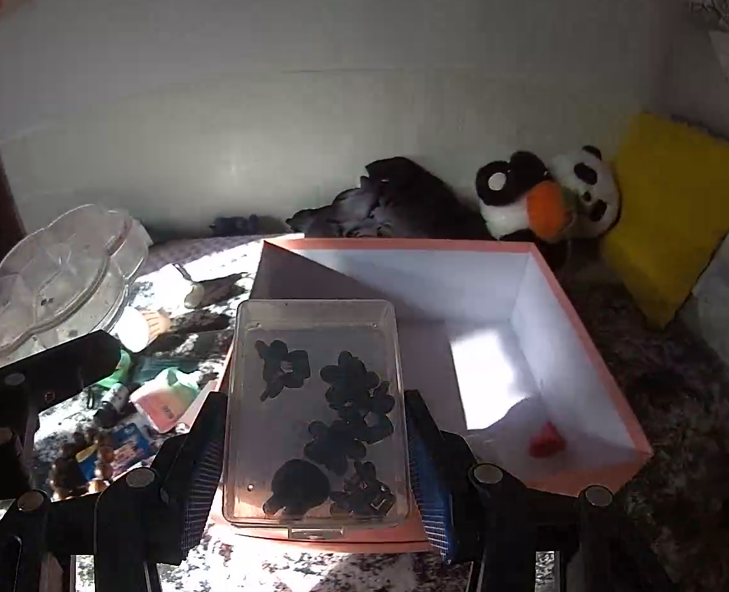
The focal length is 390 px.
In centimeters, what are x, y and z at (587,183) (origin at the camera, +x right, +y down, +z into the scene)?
(39.9, -19.4, 58.8)

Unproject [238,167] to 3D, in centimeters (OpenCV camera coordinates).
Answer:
(-24.6, -26.0, 72.3)

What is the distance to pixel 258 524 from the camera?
0.295 feet

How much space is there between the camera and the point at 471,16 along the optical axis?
56.2cm

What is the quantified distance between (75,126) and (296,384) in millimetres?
891

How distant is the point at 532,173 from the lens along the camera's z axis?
1.941 feet

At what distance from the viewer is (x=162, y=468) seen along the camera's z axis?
0.247ft

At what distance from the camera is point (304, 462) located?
98mm

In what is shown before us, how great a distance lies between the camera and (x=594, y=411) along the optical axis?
0.965ft

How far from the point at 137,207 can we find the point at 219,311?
437mm

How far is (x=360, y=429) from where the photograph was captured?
0.343ft

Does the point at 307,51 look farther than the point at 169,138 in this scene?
No

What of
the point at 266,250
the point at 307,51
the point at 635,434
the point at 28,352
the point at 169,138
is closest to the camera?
the point at 28,352

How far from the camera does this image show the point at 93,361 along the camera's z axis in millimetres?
112

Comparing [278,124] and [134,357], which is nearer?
[134,357]

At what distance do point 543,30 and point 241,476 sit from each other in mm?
825

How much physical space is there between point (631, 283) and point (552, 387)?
335 mm

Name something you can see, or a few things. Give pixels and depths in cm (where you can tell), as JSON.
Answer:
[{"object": "clear rectangular box", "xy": [246, 431]}, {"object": "bead string", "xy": [84, 459]}, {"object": "panda plush", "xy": [546, 195], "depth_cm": 56.3}]
